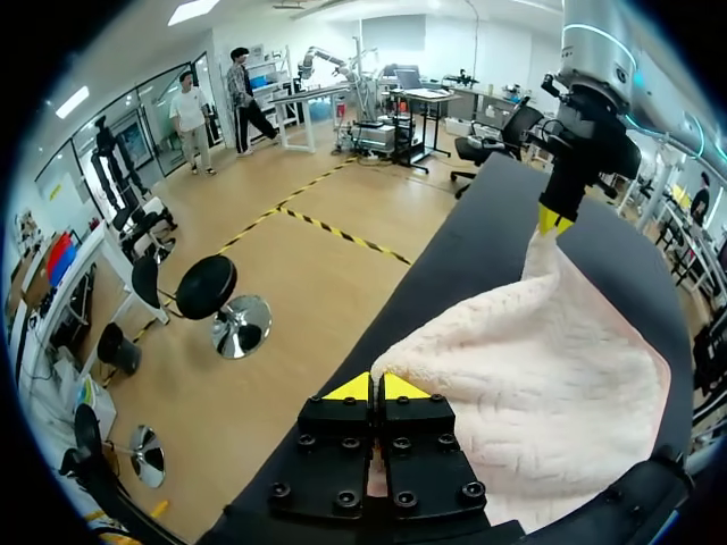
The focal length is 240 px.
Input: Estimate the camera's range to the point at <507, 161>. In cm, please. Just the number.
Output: 53.2
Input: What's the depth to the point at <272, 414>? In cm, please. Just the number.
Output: 86.4
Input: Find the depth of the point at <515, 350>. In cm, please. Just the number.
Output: 17.4
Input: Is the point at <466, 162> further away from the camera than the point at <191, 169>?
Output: No.
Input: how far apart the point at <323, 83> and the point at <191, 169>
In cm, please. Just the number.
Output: 243.5
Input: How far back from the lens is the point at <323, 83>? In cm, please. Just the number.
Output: 245.8
